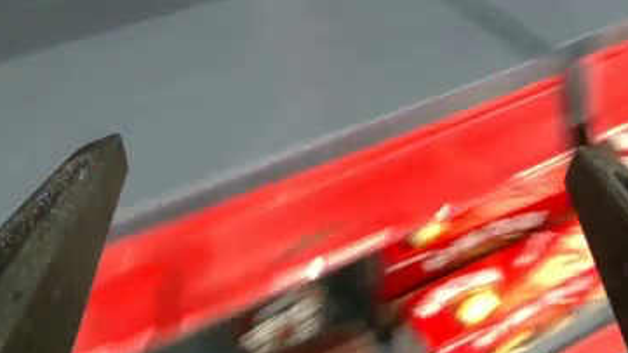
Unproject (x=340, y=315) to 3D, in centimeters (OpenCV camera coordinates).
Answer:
(2.3, 13.0, 52.8)

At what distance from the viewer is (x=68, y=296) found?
9.5 cm

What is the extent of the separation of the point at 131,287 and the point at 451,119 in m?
0.141

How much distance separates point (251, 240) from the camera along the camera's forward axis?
0.206 meters

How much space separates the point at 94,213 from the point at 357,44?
0.176 meters

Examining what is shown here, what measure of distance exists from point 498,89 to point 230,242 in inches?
5.07

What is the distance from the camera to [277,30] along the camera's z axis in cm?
27.2

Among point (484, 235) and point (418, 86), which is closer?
point (418, 86)

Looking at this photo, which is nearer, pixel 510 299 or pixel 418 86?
pixel 418 86

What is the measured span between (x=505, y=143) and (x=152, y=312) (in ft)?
0.522

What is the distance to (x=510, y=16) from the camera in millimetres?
270

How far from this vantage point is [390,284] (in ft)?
1.802

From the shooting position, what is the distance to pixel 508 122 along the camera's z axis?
0.245 m

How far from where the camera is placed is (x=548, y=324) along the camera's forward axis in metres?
0.585

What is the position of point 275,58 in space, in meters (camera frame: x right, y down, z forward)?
(-0.018, -0.053, 0.256)

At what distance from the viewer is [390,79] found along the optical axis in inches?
9.46

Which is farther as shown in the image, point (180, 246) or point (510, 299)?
point (510, 299)

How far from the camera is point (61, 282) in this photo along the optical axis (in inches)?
3.62

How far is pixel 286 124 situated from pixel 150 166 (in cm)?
5.4

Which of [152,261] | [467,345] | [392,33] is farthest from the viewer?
[467,345]

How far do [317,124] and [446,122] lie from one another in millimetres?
54

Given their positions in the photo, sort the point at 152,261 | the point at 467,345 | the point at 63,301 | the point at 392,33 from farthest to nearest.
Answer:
the point at 467,345 → the point at 392,33 → the point at 152,261 → the point at 63,301

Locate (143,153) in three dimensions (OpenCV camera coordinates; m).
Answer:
(-0.065, -0.009, 0.216)
